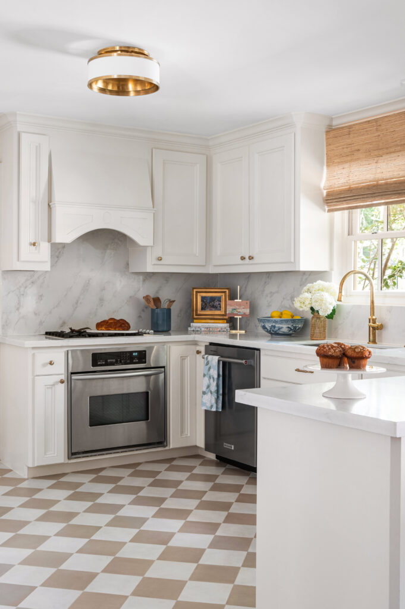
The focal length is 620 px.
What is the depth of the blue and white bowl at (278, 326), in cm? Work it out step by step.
Endpoints: (258, 322), (304, 323)
Actual span ≈ 31.9 cm
Span in the image = √((304 − 258)² + (323 − 322)²) = 46 px
Depth = focal length × actual span ÷ span in the image = 620 × 31.9 ÷ 46 = 430.0 cm
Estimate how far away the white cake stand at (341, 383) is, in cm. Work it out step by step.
Endpoints: (300, 370), (386, 371)
Actual span ≈ 27.3 cm
Span in the image = √((386 − 300)² + (371 − 370)²) = 86 px
Depth = focal length × actual span ÷ span in the image = 620 × 27.3 ÷ 86 = 196.8 cm
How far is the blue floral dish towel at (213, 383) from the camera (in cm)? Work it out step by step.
Endpoints: (213, 355), (211, 411)
Actual span ≈ 37.9 cm
Span in the image = √((213 − 211)² + (411 − 355)²) = 56 px
Depth = focal length × actual span ÷ span in the image = 620 × 37.9 ÷ 56 = 419.6 cm
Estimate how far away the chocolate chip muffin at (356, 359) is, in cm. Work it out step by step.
Endpoints: (344, 355), (371, 355)
Actual span ≈ 8.3 cm
Span in the image = 371 − 344 = 27 px
Depth = focal length × actual span ÷ span in the image = 620 × 8.3 ÷ 27 = 190.6 cm
